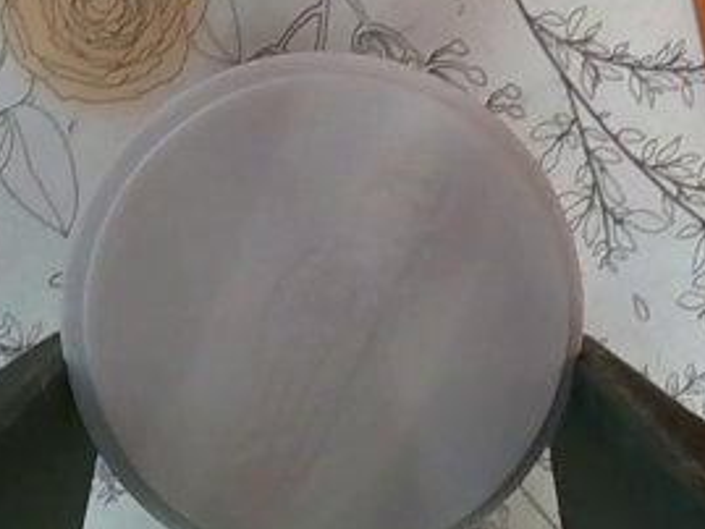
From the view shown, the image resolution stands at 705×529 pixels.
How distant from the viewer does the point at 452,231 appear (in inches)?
5.05

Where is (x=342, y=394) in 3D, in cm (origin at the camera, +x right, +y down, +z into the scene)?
(-0.1, 1.6, 12.6)

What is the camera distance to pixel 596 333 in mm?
209

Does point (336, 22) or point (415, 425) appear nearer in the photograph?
point (415, 425)

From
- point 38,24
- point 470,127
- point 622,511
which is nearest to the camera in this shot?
point 622,511

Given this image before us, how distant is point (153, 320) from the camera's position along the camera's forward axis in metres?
0.124

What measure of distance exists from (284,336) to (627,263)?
4.17 inches

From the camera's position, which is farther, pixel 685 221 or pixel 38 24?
pixel 685 221

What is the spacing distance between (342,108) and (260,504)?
5.0cm

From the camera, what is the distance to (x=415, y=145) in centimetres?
12.8

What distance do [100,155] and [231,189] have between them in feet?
0.246

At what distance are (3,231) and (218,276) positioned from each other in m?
0.082

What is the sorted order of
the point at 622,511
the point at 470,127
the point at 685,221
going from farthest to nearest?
the point at 685,221 → the point at 470,127 → the point at 622,511

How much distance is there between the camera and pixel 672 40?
0.685 feet

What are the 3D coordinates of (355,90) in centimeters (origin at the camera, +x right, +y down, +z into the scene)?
(0.0, -2.2, 12.7)

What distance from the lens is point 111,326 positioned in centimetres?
12.4

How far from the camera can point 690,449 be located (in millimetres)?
99

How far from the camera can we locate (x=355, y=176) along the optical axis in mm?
127

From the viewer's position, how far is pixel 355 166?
5.01 inches

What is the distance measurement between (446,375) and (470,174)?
2.5 centimetres

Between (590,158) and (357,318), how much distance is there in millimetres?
98

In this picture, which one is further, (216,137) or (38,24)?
(38,24)

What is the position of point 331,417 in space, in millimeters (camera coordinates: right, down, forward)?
(-3, 19, 126)
